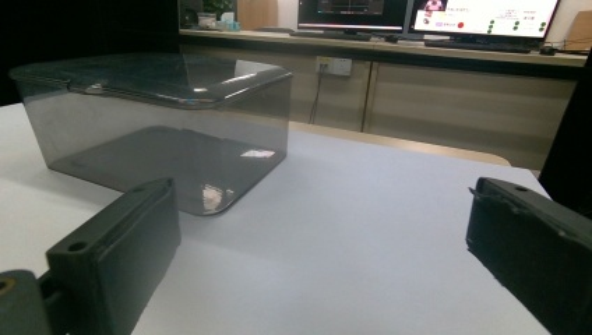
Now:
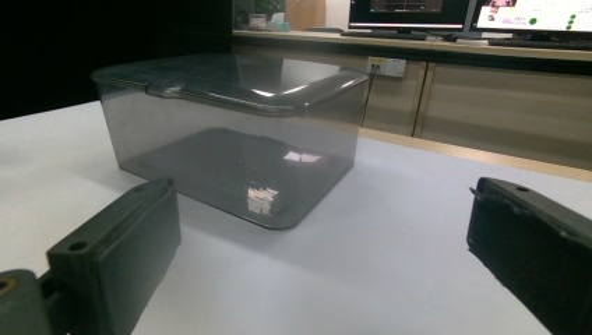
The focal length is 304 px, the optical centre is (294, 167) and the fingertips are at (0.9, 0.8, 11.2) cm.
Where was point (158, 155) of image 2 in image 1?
[90, 154]
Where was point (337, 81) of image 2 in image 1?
[261, 77]
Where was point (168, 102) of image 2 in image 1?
[93, 99]
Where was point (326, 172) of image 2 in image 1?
[255, 162]
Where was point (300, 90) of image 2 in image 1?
[222, 84]
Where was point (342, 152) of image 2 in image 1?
[271, 144]
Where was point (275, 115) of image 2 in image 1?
[194, 108]
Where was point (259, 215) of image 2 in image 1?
[188, 204]
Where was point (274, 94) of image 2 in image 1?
[196, 88]
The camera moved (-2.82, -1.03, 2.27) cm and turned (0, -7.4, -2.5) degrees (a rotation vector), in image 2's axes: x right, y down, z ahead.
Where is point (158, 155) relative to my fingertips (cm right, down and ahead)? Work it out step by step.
In image 1: (90, 154)
Lens distortion: small, but the parallax is too slight for a reliable depth
Depth by eye ≈ 28.5 cm
Right of the camera ≈ -12.9 cm
Down from the camera ≈ -1.1 cm
From the fingertips = (right, down, depth) − fingertips = (-12.9, -1.1, 28.5) − (0.9, 0.8, 11.2) = (-13.8, -1.9, 17.3) cm
Would the fingertips close on that exact spot? no
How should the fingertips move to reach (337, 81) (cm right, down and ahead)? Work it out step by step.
In image 1: (261, 77)
Lens distortion: small
Corrected for the turn = (261, 77) rotated by (0, 7.4, 2.5) degrees = (304, 77)
Shift in x = 304 − 337 = -33 px
Pixels from centre = 304 − 294 = 10 px
Depth = (focal length × move right − pixels from centre × move ahead) ÷ shift = (304 × (-2.82) − 10 × 2.27) ÷ (-33) = (-857.28 − 22.7) ÷ (-33) = -879.98 ÷ (-33) = 26.7 cm
Right of the camera = (x − centre x) × depth ÷ focal length = (337 − 294) × 26.7 ÷ 304 = 3.8 cm
Down from the camera = (y − centre y) × depth ÷ focal length = (81 − 167) × 26.7 ÷ 304 = -7.6 cm
From the fingertips = (right, down, depth) − fingertips = (3.8, -7.6, 26.7) − (0.9, 0.8, 11.2) = (2.9, -8.4, 15.5) cm
Would the fingertips close on that exact spot? no
